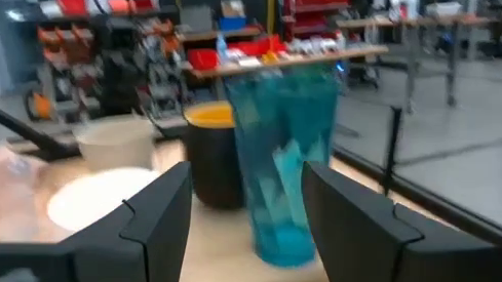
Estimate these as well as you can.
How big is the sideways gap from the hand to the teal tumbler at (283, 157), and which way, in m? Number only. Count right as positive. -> +0.042
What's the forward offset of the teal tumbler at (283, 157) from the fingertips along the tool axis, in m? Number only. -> 0.130
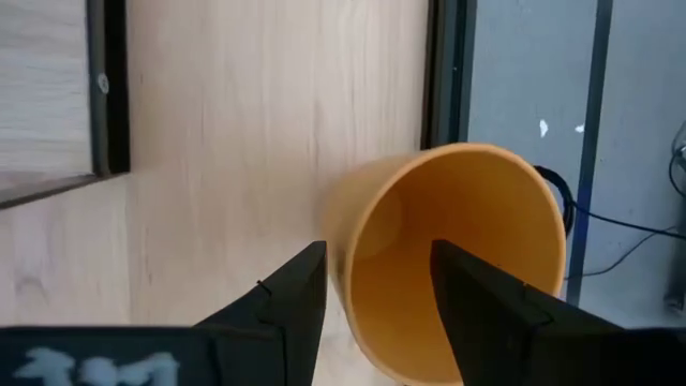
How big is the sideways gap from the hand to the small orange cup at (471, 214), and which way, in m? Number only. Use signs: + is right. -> +0.045
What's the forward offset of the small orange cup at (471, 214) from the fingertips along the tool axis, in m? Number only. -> 0.045
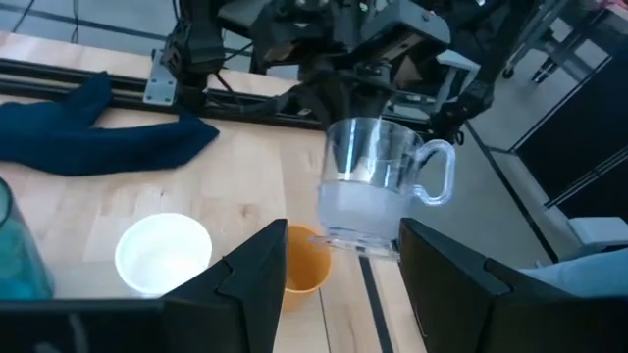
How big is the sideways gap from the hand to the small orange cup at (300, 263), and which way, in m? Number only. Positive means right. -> -0.031
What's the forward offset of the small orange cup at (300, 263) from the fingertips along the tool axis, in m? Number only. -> 0.238
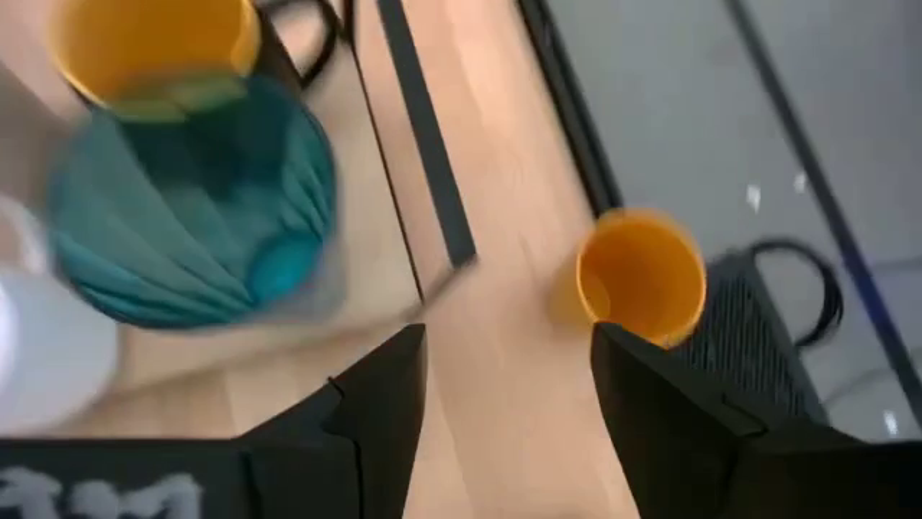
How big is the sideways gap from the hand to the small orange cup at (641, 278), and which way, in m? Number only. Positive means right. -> +0.113
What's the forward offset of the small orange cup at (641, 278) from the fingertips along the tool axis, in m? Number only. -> 0.202
